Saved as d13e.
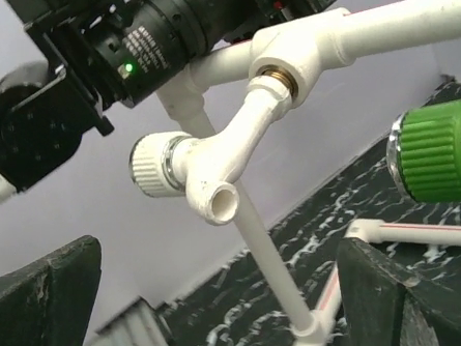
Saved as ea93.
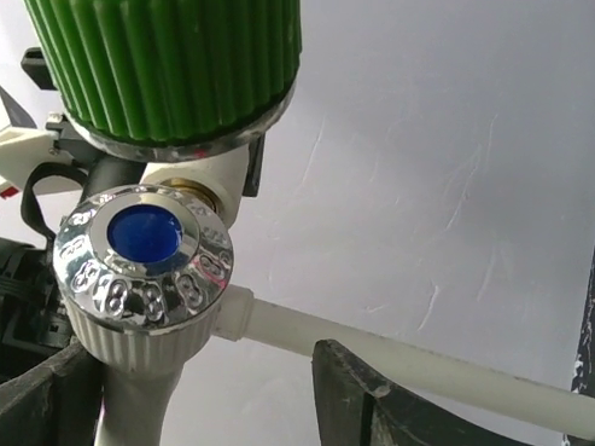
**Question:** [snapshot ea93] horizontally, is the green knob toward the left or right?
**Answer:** left

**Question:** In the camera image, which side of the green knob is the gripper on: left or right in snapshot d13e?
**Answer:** left

